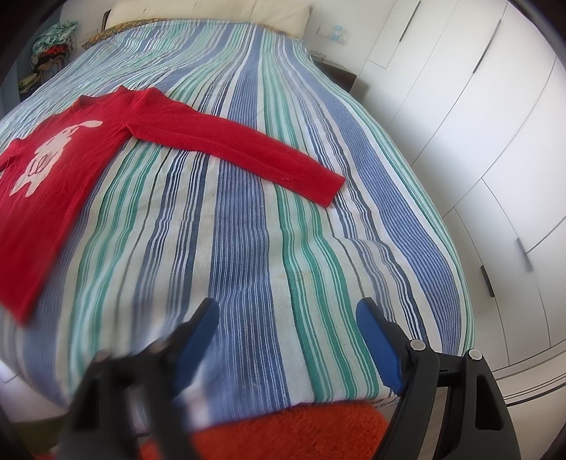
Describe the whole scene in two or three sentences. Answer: A red long-sleeved top with a white design lies spread out on a bed with a blue, green and white striped cover. White cabinet doors stand on the right, and a fuzzy reddish-orange rug shows at the bottom. The black fingers of the gripper reach in from the lower edge.
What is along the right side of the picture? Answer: It is a set of white cabinet doors with dark handles.
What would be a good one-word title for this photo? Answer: Bedroom
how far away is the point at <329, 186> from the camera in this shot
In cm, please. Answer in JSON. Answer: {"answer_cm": 27.8}
